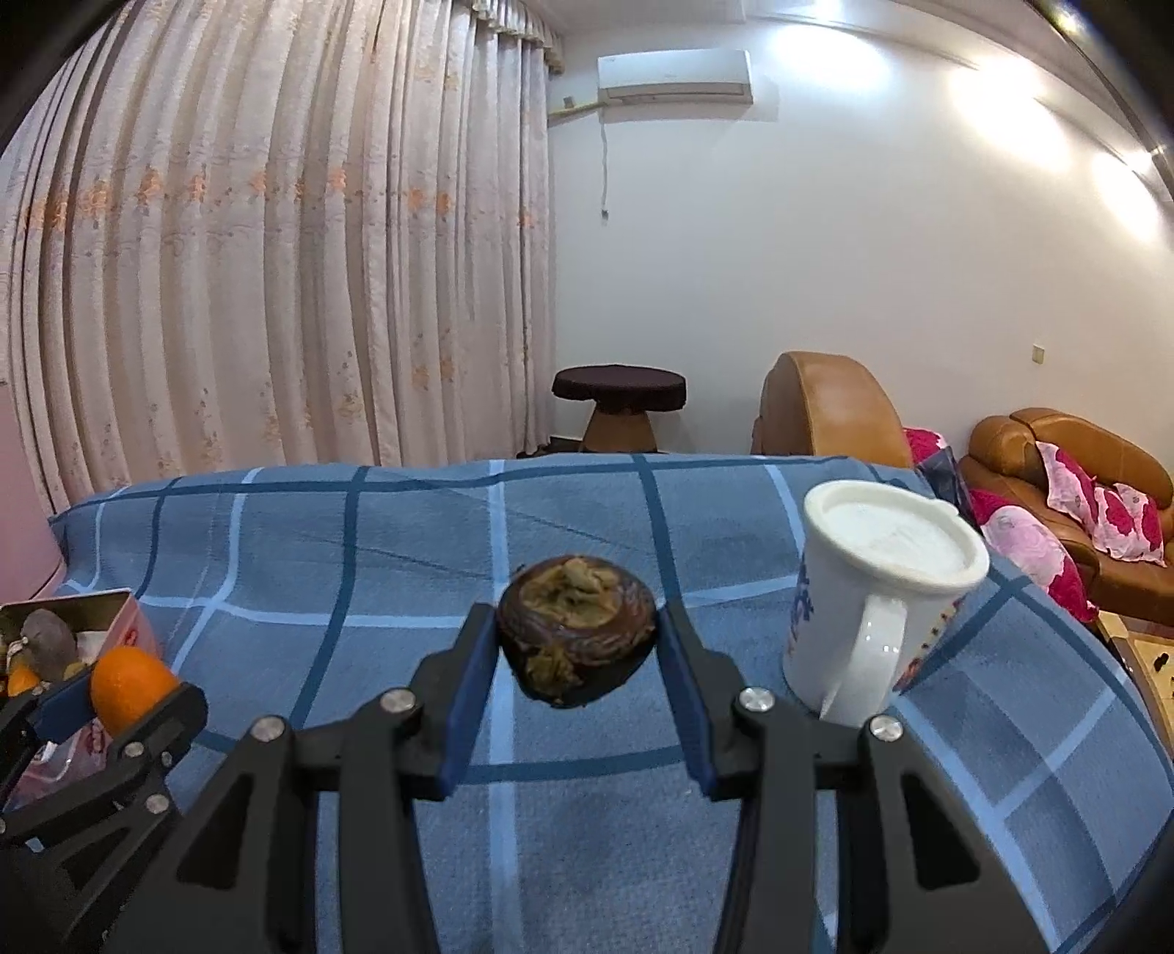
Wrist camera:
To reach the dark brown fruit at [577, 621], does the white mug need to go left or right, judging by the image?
left

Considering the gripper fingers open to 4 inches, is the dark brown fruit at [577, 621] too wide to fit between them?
No

